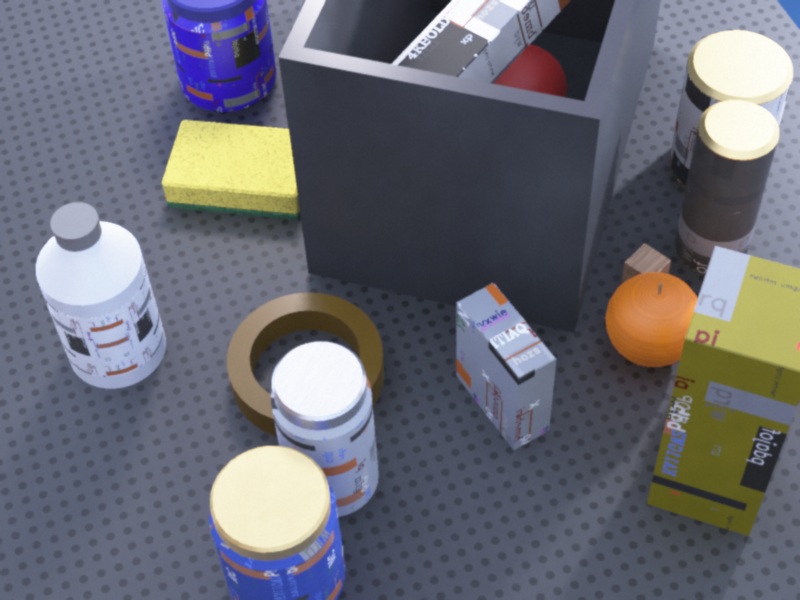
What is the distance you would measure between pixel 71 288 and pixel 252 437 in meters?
0.160

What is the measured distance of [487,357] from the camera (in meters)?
0.920

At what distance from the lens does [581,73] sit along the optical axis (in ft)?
3.802

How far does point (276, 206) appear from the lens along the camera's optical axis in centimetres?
107.1

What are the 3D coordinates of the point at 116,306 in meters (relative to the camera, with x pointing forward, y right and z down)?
(0.929, -0.184, 0.004)

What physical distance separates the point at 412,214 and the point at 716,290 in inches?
9.49

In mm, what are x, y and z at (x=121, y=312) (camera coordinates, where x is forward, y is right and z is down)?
(936, -183, 8)

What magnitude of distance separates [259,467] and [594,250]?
32.5 cm

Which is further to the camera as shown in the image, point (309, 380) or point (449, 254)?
point (449, 254)

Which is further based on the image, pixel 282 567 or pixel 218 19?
pixel 218 19

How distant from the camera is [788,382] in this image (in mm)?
773

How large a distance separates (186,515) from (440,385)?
195 millimetres

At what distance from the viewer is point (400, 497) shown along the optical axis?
941 mm

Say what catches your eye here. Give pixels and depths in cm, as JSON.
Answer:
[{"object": "jar", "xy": [277, 527], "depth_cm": 81.1}, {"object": "box", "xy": [504, 365], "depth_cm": 89.8}]

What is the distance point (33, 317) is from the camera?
103.6 centimetres

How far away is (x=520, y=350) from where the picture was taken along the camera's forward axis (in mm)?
899

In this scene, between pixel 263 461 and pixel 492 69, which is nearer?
pixel 263 461

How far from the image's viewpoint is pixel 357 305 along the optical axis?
3.391 feet
